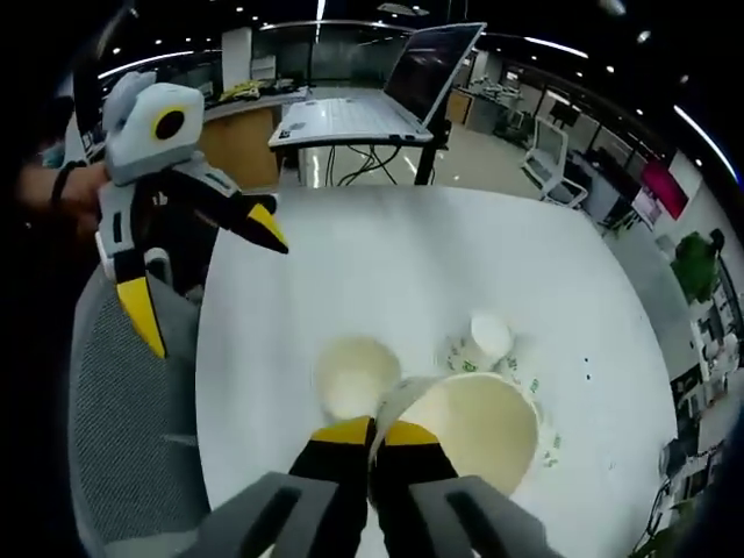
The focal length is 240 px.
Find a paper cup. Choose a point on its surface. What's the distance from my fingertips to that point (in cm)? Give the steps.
Where the fingertips would meet: at (393, 394), depth ≈ 12.8 cm
Paper cup: at (357, 369), depth ≈ 19.2 cm
Ahead = object depth - fingertip depth = 19.2 - 12.8 = 6.4 cm
Right of the fingertips ≈ -2.4 cm
Down from the fingertips ≈ 0.5 cm
Straight-line distance = √(ahead² + right² + down²) = √(6.4² + (-2.4)² + 0.5²) = 6.9 cm
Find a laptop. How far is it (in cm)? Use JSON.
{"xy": [393, 115], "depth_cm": 38.7}
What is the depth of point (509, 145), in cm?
339.5
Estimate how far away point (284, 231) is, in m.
0.383
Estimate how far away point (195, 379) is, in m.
0.231
